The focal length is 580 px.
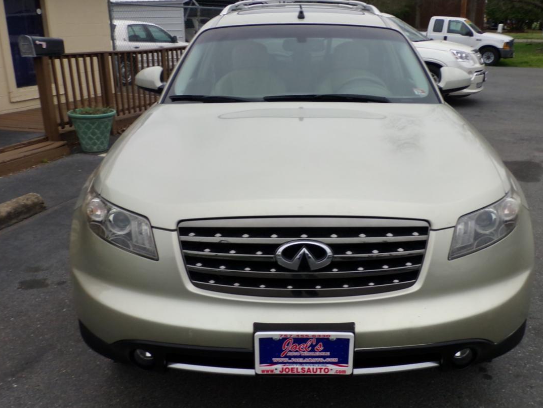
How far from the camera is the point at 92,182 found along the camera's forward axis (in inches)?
103

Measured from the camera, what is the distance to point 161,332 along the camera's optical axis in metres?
2.13

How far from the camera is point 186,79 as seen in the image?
11.9 ft

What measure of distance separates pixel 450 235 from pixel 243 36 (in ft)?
7.33

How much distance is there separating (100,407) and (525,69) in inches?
788

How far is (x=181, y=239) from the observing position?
2.16 meters

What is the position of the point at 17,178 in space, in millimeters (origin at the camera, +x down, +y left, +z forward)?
(-268, 2647, 6217)

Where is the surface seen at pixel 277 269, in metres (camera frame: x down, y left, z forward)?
(0.24, -0.02, 2.14)

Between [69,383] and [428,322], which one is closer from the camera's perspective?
[428,322]

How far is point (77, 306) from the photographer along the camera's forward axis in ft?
7.91

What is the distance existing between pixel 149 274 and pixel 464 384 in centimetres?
157

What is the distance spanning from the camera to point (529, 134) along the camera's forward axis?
8583 mm

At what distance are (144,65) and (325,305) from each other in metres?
7.40

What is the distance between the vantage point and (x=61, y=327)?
333 cm

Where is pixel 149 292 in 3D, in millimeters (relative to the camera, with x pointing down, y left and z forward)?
(328, 452, 2190)

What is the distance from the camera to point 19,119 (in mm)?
8575

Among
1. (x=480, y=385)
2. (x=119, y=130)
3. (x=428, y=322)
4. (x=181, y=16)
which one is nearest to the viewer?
(x=428, y=322)

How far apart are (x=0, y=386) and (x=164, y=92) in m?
1.83

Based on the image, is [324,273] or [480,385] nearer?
[324,273]

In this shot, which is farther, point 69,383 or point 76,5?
point 76,5

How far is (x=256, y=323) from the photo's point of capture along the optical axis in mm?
2083

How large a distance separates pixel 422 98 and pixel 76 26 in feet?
27.1

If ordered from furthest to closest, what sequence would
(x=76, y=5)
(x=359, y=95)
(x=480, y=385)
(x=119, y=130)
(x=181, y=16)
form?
(x=181, y=16)
(x=76, y=5)
(x=119, y=130)
(x=359, y=95)
(x=480, y=385)
